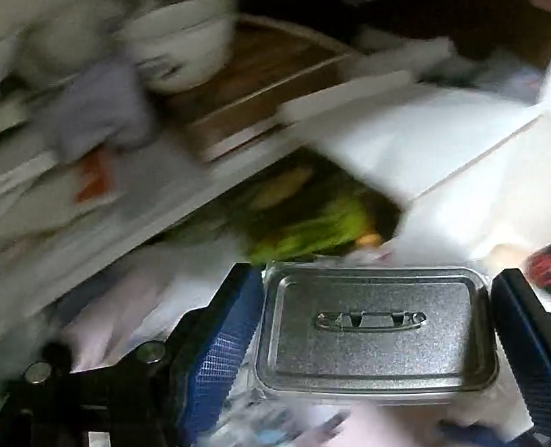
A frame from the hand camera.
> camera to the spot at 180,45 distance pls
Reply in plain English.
Looks like 317 mm.
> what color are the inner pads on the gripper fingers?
dark blue
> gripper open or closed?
partly open, closed around an object
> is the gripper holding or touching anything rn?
Yes, it's holding a silver rectangular metal tin or lid between its fingers.
